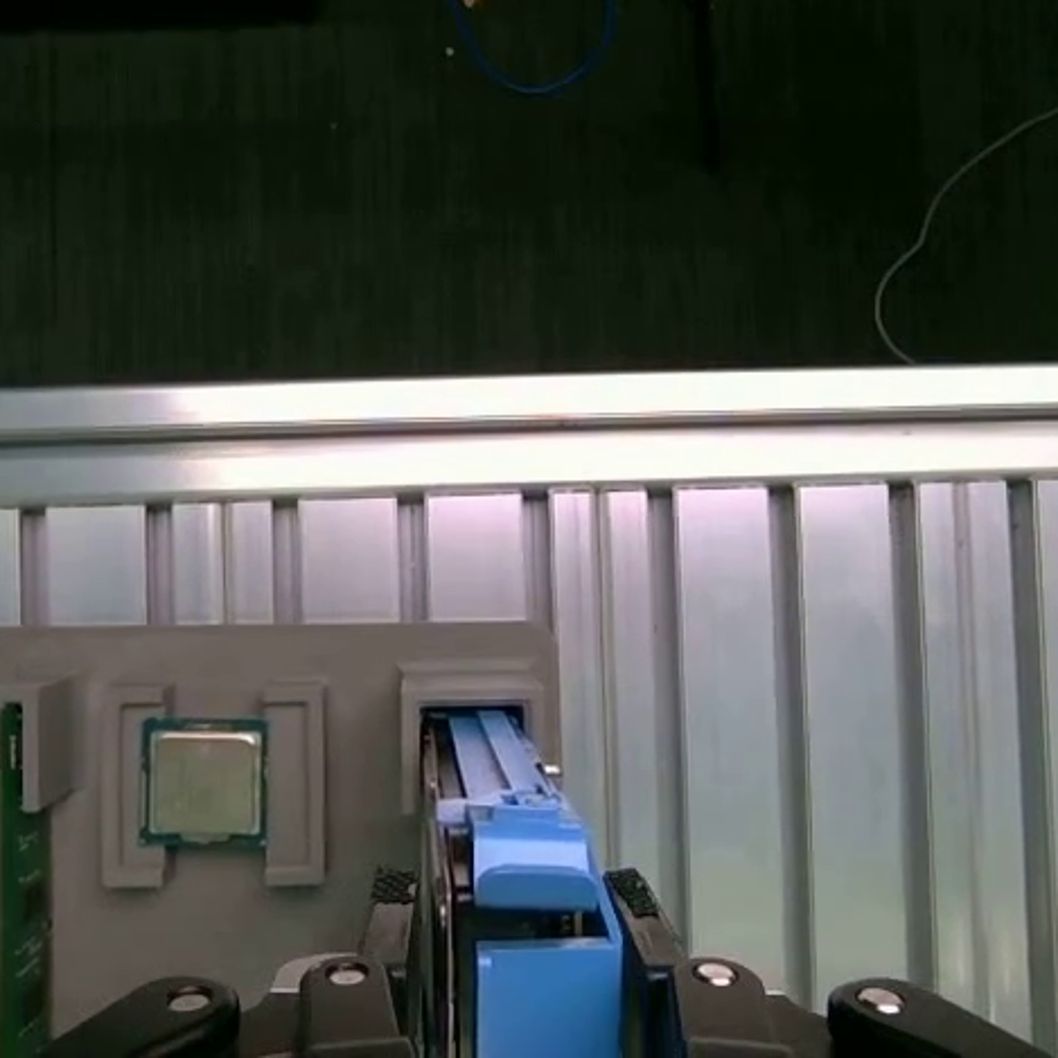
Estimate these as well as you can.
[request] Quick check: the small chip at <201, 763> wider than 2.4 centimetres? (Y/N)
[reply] Y
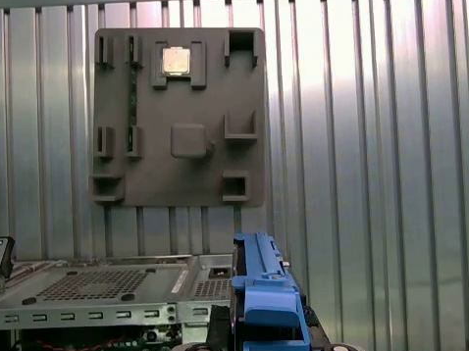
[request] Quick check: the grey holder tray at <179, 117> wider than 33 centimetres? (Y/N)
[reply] N
